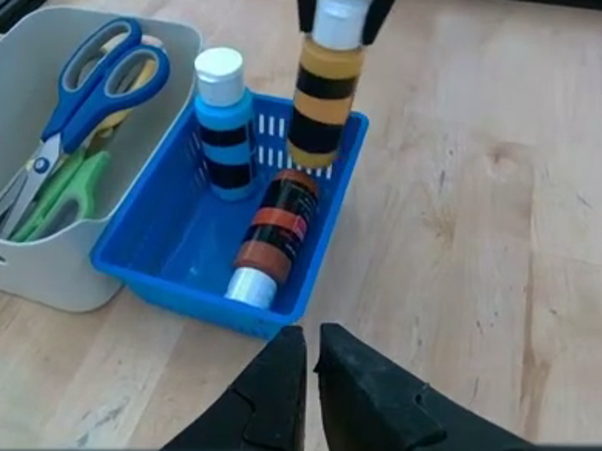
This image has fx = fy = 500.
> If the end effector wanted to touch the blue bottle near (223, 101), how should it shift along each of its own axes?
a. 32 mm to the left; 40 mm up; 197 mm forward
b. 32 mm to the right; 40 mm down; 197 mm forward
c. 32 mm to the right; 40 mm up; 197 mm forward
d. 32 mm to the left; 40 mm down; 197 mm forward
a. 32 mm to the left; 40 mm up; 197 mm forward
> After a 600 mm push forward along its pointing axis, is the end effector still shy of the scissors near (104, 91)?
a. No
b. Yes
a. No
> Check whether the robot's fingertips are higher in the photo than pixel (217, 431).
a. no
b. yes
b. yes
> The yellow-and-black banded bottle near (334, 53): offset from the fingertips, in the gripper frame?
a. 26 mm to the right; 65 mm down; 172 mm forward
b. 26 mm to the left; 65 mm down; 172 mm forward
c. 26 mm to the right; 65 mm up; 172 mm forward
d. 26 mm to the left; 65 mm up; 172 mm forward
c. 26 mm to the right; 65 mm up; 172 mm forward
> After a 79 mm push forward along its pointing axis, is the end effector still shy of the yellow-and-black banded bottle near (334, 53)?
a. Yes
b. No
a. Yes
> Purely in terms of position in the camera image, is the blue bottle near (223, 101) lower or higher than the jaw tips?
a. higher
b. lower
a. higher
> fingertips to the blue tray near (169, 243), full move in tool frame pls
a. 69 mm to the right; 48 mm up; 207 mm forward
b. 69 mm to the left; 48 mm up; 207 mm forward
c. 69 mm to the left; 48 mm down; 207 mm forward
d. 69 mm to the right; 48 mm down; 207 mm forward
c. 69 mm to the left; 48 mm down; 207 mm forward
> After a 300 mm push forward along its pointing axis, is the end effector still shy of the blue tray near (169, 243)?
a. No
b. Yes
a. No
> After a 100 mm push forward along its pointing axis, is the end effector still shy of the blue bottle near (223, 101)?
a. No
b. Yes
b. Yes
